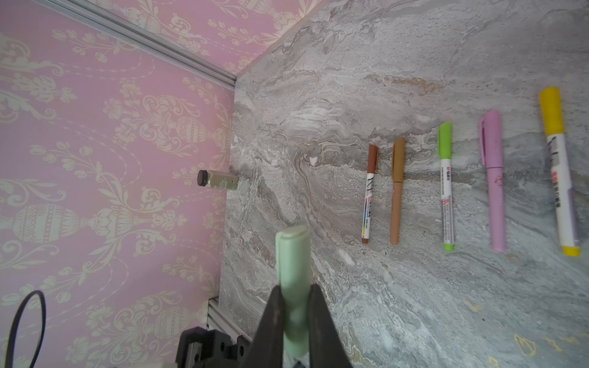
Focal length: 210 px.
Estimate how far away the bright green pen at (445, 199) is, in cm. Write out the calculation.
Real size ≈ 14.1 cm
Edge pixels: (444, 123), (447, 250)
Apparent size = √((447 - 444)² + (250 - 123)²) = 127 px
Distance = focal length · real size / apparent size = 210 · 14.1 / 127 = 23.3 cm
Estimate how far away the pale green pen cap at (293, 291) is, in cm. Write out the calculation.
Real size ≈ 1.1 cm
Edge pixels: (281, 292), (309, 291)
Apparent size = √((309 - 281)² + (292 - 291)²) = 28 px
Distance = focal length · real size / apparent size = 210 · 1.1 / 28 = 8.3 cm
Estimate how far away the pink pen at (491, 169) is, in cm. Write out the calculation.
Real size ≈ 13.7 cm
Edge pixels: (489, 111), (496, 251)
Apparent size = √((496 - 489)² + (251 - 111)²) = 140 px
Distance = focal length · real size / apparent size = 210 · 13.7 / 140 = 20.6 cm
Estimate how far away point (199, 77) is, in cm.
70.9
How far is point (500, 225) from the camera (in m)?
0.207
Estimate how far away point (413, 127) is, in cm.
28.6
